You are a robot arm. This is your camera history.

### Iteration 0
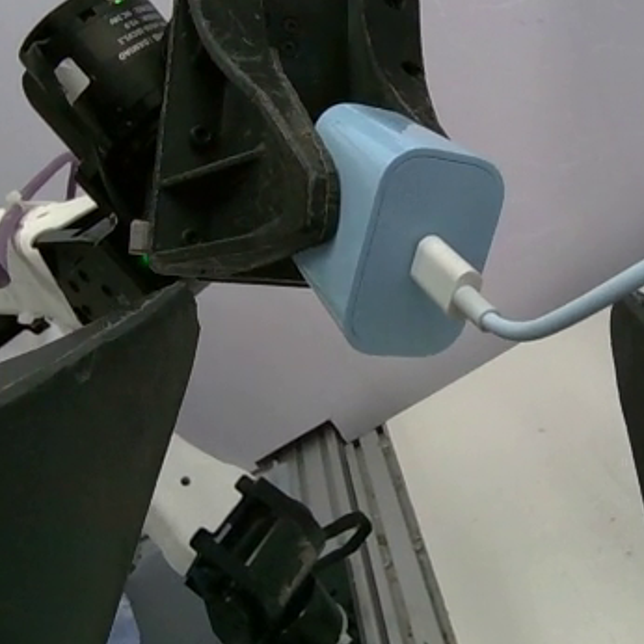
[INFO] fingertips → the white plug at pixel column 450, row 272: 0.025 m

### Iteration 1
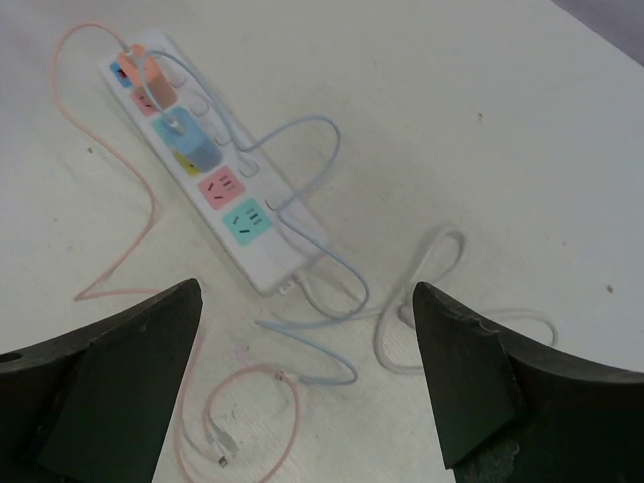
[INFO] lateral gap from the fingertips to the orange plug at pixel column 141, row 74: 0.155 m to the left

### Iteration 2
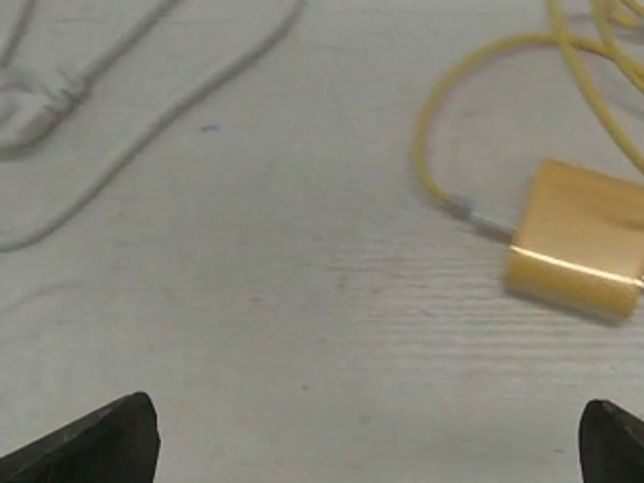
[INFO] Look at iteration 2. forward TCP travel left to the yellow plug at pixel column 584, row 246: 0.092 m
